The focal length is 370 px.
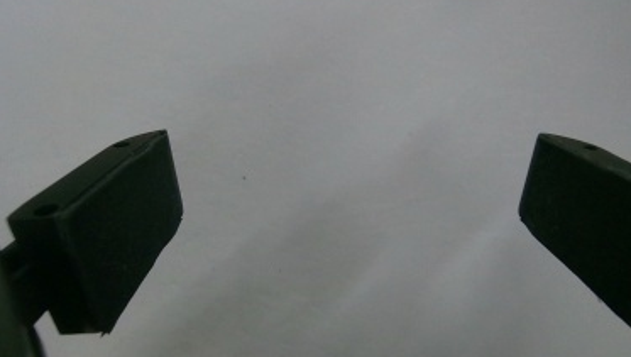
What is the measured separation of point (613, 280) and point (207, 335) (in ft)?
0.374

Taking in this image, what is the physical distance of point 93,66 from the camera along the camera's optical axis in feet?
0.541

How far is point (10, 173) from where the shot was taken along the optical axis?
14.7 cm

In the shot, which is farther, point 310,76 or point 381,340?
point 310,76

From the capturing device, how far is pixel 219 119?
0.154m

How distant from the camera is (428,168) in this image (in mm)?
144

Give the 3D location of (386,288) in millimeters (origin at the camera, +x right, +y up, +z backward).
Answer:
(25, -39, -128)

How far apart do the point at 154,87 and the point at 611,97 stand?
19.8 cm

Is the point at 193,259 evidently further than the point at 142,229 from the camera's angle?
Yes

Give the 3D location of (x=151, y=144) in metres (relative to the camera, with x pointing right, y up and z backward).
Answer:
(-0.035, 0.007, -0.079)

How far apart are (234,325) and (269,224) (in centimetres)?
3.7

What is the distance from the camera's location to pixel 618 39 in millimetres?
164

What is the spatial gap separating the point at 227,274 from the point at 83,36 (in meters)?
0.131

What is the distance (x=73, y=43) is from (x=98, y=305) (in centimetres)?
15.4

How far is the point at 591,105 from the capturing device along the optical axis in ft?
0.501

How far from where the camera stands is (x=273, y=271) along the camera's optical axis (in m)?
0.131

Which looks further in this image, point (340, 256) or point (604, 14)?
point (604, 14)

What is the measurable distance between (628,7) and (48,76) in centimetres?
27.0

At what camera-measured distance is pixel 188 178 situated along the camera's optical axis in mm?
145

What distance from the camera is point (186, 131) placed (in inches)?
6.01

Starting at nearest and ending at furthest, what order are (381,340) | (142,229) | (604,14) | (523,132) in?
(142,229) → (381,340) → (523,132) → (604,14)

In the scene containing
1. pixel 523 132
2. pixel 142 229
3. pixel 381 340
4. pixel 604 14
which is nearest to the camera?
pixel 142 229

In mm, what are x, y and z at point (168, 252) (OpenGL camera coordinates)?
(-53, -27, -135)
